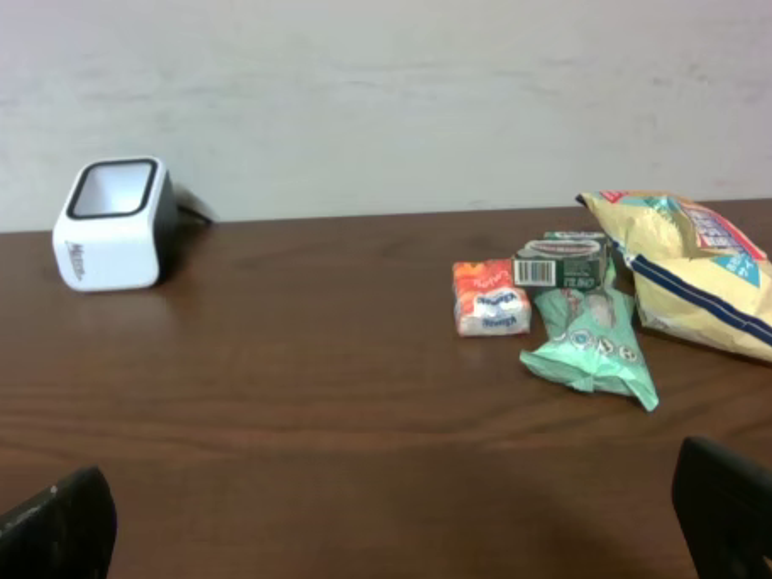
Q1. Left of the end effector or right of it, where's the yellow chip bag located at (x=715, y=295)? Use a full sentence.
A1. The side of the gripper that the yellow chip bag located at (x=715, y=295) is on is the right.

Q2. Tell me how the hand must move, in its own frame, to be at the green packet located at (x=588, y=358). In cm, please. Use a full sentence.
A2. Go 12.8 centimeters to the right, 10.0 centimeters down and 22.2 centimeters forward.

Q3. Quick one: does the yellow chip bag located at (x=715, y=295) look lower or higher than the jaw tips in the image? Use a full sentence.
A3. The yellow chip bag located at (x=715, y=295) is higher in the image.

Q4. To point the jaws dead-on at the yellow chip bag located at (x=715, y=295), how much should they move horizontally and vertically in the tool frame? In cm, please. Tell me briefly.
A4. Shift 21.2 centimeters to the right and 6.9 centimeters down.

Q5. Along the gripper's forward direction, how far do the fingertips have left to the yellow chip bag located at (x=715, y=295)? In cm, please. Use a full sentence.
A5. The axial distance from the jaws to the yellow chip bag located at (x=715, y=295) is 24.7 centimeters.

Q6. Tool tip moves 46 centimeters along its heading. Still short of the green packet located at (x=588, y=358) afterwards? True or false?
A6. False

